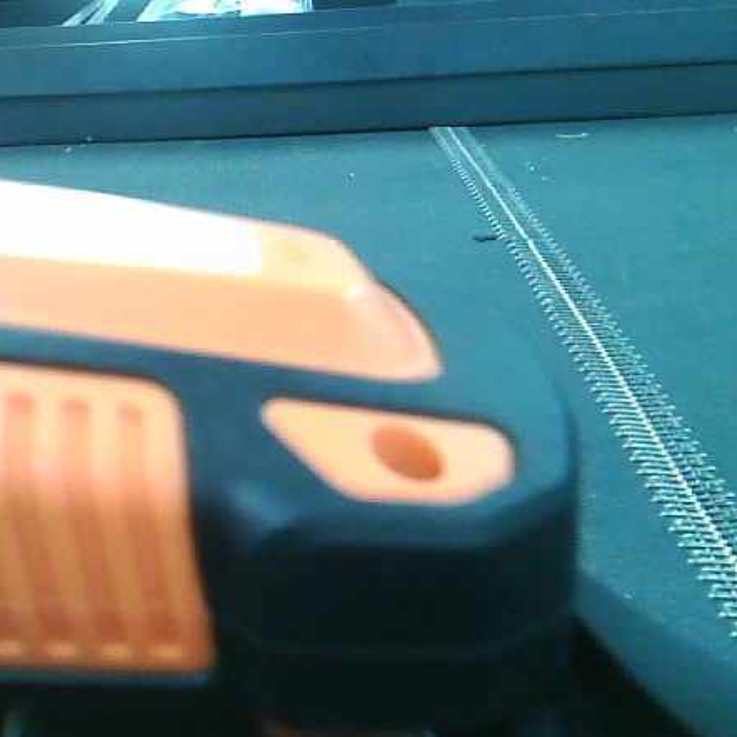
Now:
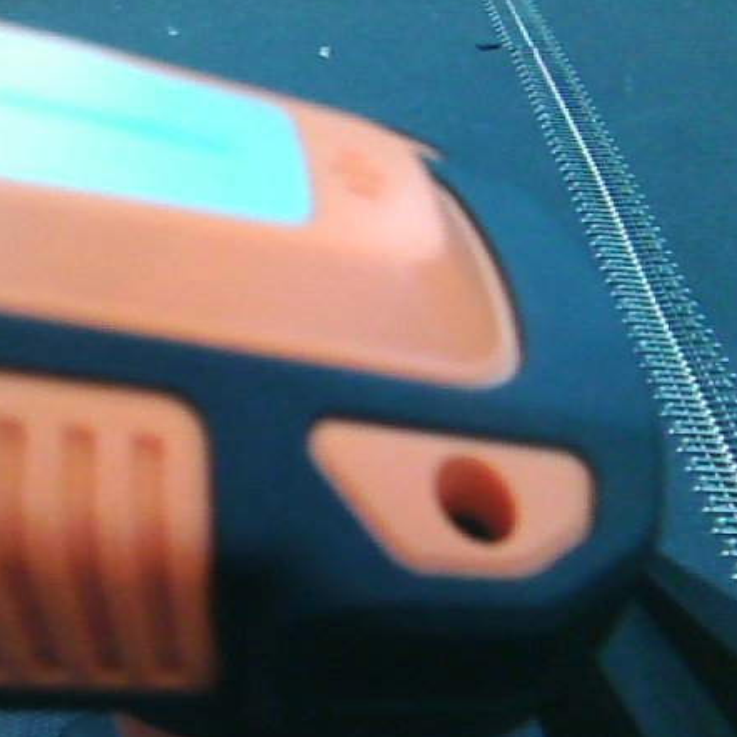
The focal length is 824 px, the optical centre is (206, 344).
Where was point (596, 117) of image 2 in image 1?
[596, 302]
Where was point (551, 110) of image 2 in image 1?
[552, 295]
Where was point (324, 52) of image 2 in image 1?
hidden
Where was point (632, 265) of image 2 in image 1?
[653, 443]
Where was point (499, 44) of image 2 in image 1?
[495, 236]
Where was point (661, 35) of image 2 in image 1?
[646, 227]
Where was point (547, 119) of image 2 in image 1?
[550, 303]
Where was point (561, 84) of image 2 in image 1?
[558, 271]
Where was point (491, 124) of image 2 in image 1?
[496, 308]
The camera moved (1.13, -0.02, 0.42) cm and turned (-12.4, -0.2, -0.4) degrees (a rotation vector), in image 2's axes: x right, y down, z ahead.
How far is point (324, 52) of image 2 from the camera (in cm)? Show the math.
In image 1: hidden, so can't triangulate
Depth by eye ≈ 46.3 cm
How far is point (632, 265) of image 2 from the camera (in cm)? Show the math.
In image 1: (653, 443)
Lens distortion: small
Corrected for the turn = (653, 443) rotated by (12.4, 0.2, 0.4) degrees = (655, 267)
Shift in x = 655 − 632 = 23 px
Pixels from centre = 655 − 206 = 449 px
Depth = (focal length × move right − pixels from centre × move ahead) ÷ shift = (824 × 1.13 − 449 × 0.42) ÷ 23 = (931.12 − 188.58) ÷ 23 = 742.54 ÷ 23 = 32.3 cm
